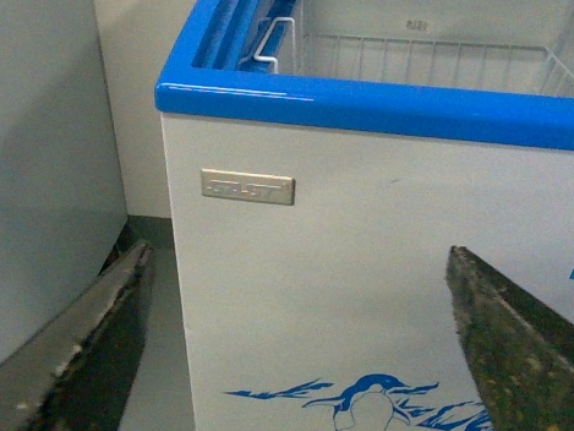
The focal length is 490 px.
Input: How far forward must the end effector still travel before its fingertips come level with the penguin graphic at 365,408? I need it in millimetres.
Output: 212 millimetres
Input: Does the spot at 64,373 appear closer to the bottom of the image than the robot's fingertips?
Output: yes
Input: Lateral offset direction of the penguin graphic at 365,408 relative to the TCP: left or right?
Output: right
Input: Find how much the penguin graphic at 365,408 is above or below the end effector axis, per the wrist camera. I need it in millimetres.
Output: down 380 millimetres
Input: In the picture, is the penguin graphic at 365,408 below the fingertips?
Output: yes
